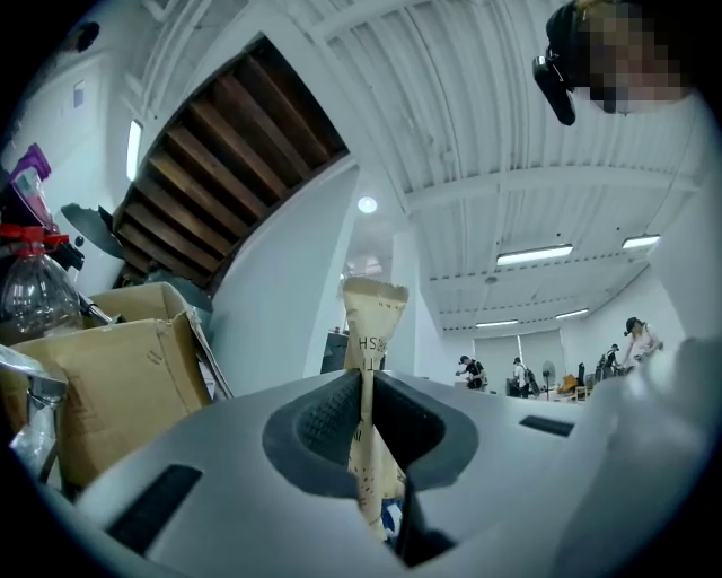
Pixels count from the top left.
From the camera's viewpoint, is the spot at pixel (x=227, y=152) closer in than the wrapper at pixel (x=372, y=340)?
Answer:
no
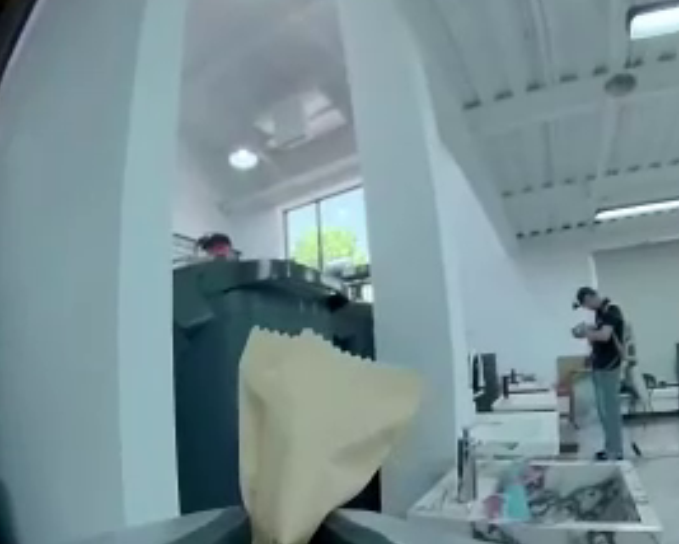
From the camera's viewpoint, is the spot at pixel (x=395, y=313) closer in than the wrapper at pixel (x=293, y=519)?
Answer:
no
